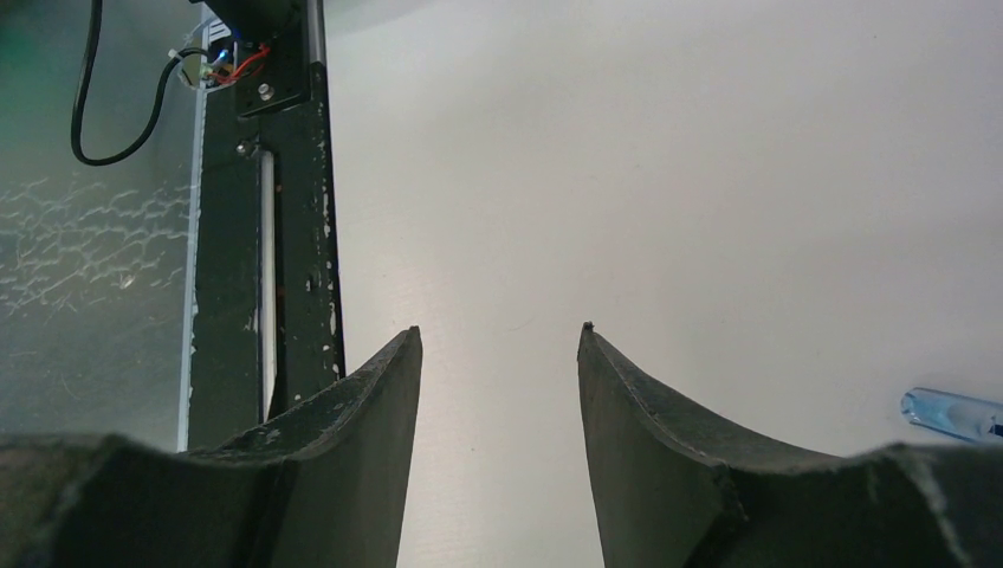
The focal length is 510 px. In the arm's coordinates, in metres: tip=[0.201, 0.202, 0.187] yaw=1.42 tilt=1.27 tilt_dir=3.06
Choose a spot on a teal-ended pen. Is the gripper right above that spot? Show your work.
Teal-ended pen: pixel (963, 417)
Going straight down, the gripper lands at: (566, 413)
Offset right in the picture ≈ 0.203 m
Offset up in the picture ≈ -0.009 m
Picture right, in the arm's axes = (cos(yaw), sin(yaw)) = (cos(1.42), sin(1.42)) = (0.150, 0.989)
Picture up, in the arm's axes = (-sin(yaw), cos(yaw)) = (-0.989, 0.150)
Move = offset right · picture right + offset up · picture up = 0.203 · (0.150, 0.989) + (-0.009) · (-0.989, 0.150) = (0.039, 0.199) m
New position = tip + move = (0.201, 0.202) + (0.039, 0.199) = (0.240, 0.401) m
Length of the move = √(0.039² + 0.199²) = 0.203 m
Lined up (within 0.02 m)? 0.203 ≥ 0.02, so no
